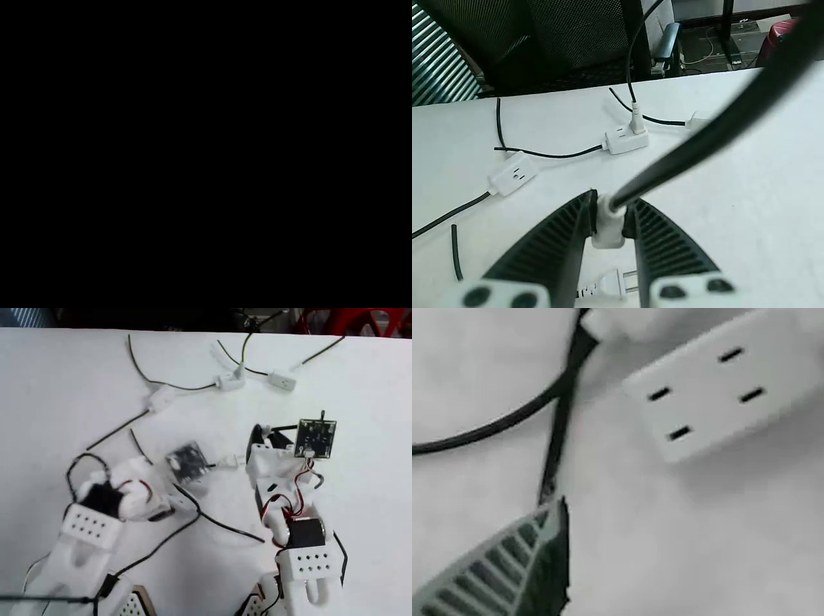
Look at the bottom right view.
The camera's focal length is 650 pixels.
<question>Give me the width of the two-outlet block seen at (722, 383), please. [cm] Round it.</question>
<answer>3cm</answer>
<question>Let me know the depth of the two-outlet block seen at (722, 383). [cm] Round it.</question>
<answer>17cm</answer>
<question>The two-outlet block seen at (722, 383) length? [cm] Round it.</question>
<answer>5cm</answer>
